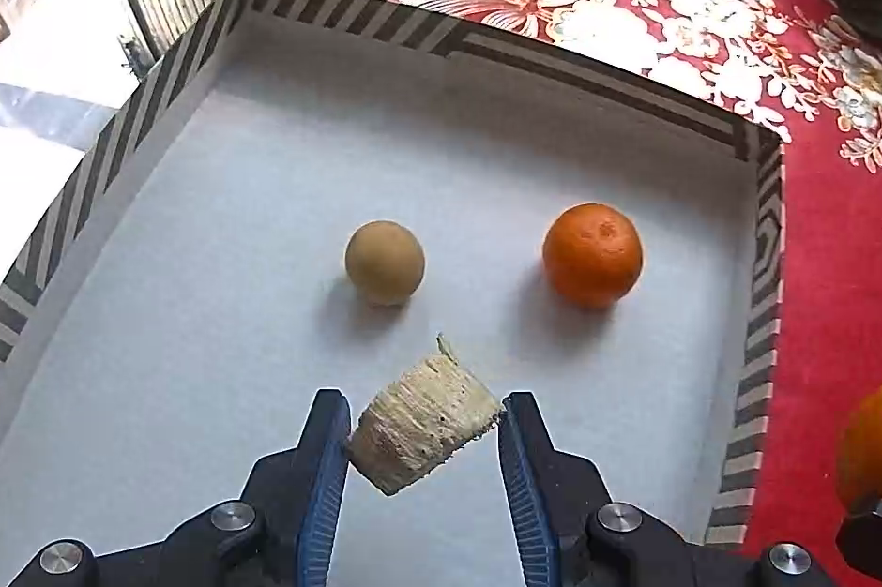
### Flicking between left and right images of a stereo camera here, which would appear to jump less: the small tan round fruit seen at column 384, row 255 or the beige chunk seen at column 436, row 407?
the small tan round fruit

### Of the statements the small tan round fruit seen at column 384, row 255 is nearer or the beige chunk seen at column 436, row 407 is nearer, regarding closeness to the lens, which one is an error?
the small tan round fruit is nearer

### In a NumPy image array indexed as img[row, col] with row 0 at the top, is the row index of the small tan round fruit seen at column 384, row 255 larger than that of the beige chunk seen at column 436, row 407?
no

